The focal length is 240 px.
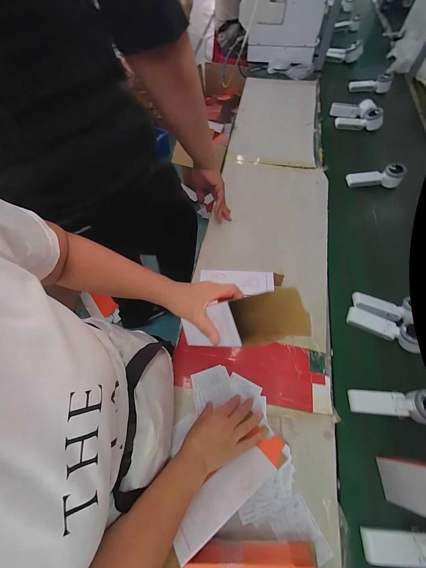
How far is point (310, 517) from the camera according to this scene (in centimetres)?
40.8

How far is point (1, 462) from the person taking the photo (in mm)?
140

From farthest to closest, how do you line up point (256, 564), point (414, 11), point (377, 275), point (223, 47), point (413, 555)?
point (223, 47)
point (414, 11)
point (377, 275)
point (413, 555)
point (256, 564)

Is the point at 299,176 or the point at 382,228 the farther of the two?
the point at 382,228

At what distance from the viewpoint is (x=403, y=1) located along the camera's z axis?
54.44 inches

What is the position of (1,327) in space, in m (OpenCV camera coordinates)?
(-0.140, 0.029, 0.160)

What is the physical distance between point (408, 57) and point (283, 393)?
1.573 meters

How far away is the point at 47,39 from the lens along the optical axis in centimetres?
34.5

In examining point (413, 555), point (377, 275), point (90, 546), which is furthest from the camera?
point (377, 275)

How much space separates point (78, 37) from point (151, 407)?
543 mm

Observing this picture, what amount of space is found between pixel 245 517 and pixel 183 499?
0.165 metres

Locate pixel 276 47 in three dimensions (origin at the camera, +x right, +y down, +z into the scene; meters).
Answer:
(0.299, -1.108, 1.131)

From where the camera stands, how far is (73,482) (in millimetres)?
168

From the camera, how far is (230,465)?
15.81 inches

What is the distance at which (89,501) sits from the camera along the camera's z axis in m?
0.173

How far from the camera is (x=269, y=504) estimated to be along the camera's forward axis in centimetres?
40.8

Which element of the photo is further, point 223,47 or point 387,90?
point 223,47

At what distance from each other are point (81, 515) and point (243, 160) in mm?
943

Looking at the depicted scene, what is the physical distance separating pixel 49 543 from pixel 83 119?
496 millimetres

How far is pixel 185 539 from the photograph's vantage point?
332 mm

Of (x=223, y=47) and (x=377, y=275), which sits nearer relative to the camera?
(x=377, y=275)

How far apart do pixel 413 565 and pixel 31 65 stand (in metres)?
0.935

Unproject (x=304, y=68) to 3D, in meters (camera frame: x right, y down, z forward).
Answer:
(0.424, -0.994, 1.116)
